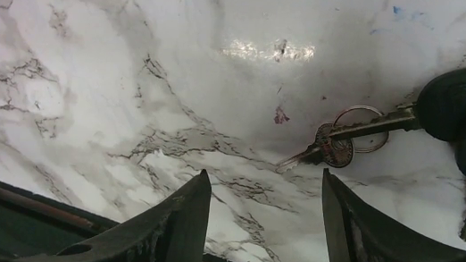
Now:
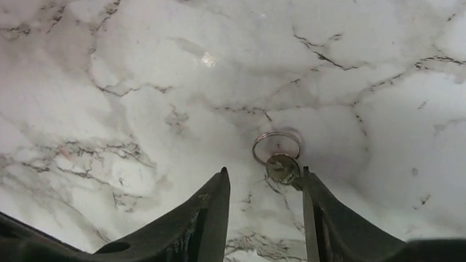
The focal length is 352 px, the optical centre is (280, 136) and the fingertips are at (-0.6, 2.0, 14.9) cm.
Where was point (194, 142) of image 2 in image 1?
[79, 42]
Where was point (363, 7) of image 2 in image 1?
out of view
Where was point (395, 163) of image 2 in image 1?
[245, 11]
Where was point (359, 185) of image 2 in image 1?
[222, 47]
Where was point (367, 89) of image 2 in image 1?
out of view
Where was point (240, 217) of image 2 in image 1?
[138, 115]
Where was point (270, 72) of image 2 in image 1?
out of view
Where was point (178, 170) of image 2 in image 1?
[76, 78]
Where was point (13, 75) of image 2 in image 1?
out of view
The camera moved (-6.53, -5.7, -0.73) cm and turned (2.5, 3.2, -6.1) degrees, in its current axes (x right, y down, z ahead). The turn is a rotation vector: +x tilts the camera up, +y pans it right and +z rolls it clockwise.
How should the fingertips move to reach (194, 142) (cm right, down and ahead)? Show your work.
Same point in image 1: (79, 42)
Lens distortion: small
Without the rotation = (79, 42) rotated by (-2.5, -3.2, 6.1) degrees = (65, 33)
Parallax in x = 65 − 194 = -129 px
Pixels from centre = 65 − 280 = -215 px
Depth = (focal length × move right − pixels from centre × move ahead) ÷ parallax = (352 × (-6.53) − (-215) × (-0.73)) ÷ (-129) = (-2298.56 − 156.95) ÷ (-129) = -2455.51 ÷ (-129) = 19.0 cm
Right of the camera = (x − centre x) × depth ÷ focal length = (194 − 280) × 19.0 ÷ 352 = -4.6 cm
Down from the camera = (y − centre y) × depth ÷ focal length = (142 − 136) × 19.0 ÷ 352 = 0.3 cm
Offset = (right, down, depth) − fingertips = (-4.6, 0.3, 19.0) − (-0.6, 2.0, 14.9) = (-4.0, -1.7, 4.1) cm
Between the fingers? no
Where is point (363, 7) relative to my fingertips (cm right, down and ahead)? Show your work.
Same point in image 1: out of view, so can't triangulate
Depth by eye ≈ 13.0 cm
Right of the camera = (x − centre x) × depth ÷ focal length = (363 − 280) × 13.0 ÷ 352 = 3.1 cm
Down from the camera = (y − centre y) × depth ÷ focal length = (7 − 136) × 13.0 ÷ 352 = -4.8 cm
Offset = (right, down, depth) − fingertips = (3.1, -4.8, 13.0) − (-0.6, 2.0, 14.9) = (3.7, -6.8, -1.9) cm
Between the fingers? no
